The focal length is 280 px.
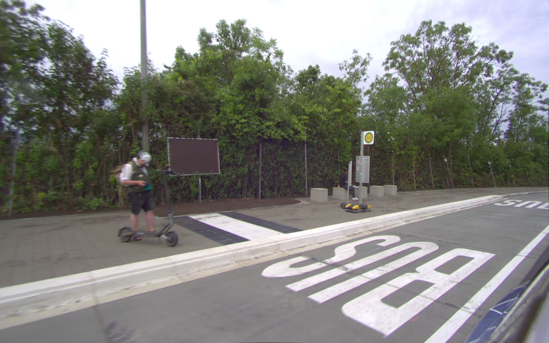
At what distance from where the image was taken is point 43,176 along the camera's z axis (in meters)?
7.66

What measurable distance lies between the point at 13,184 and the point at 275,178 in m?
8.41

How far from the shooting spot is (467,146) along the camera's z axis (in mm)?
29635

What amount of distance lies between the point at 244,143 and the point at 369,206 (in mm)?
5057

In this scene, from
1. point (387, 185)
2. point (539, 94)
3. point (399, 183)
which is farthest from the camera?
point (539, 94)

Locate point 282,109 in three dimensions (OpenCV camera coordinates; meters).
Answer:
(0.60, -2.85, 14.38)

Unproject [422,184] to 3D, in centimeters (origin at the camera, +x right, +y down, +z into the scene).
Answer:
(1049, 110, 1960)

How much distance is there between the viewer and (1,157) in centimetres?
731

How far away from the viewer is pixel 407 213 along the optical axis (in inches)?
345

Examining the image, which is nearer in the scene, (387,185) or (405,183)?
(387,185)

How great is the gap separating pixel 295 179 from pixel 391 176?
325 inches

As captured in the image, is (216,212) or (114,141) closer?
(216,212)

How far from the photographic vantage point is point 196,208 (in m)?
8.40

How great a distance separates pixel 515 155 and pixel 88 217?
104 feet

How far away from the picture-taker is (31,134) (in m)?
7.94

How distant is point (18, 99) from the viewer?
26.2 feet

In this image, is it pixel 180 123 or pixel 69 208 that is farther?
pixel 180 123

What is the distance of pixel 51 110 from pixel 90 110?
120cm

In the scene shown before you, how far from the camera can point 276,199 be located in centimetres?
1064

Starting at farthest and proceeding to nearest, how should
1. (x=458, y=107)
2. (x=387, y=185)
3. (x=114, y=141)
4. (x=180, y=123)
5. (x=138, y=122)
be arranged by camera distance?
(x=458, y=107)
(x=387, y=185)
(x=114, y=141)
(x=180, y=123)
(x=138, y=122)

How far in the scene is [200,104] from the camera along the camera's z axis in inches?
424

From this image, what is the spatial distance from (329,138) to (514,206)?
324 inches

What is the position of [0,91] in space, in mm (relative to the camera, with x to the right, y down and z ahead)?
(-7142, -1964, 7499)
